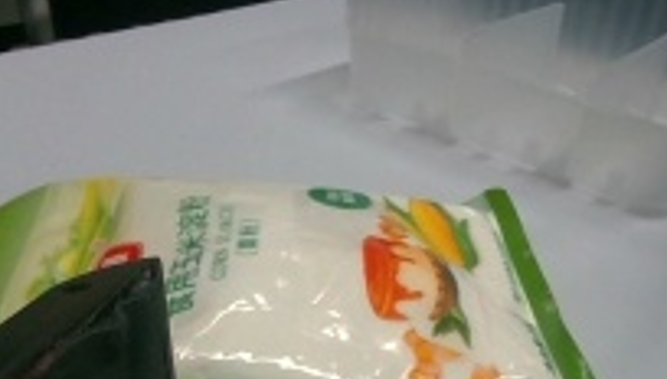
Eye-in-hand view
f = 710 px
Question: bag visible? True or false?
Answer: True

